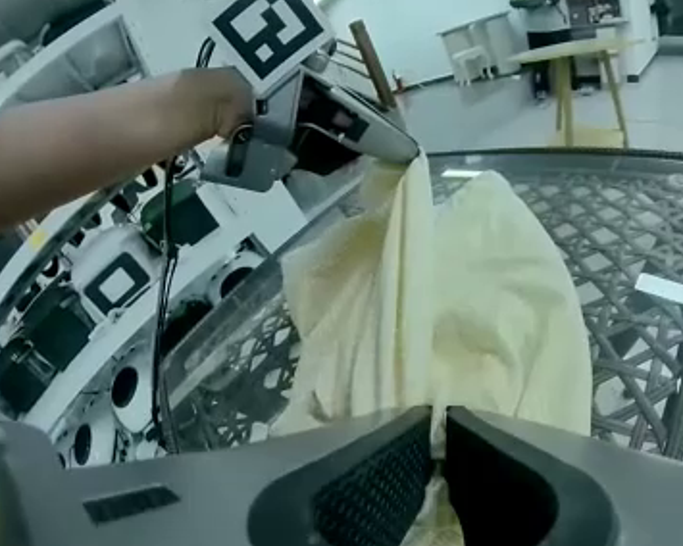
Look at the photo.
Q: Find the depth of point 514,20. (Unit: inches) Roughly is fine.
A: 90 in
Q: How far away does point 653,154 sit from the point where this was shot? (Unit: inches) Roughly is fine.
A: 8 in
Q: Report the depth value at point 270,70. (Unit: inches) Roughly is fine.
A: 7 in
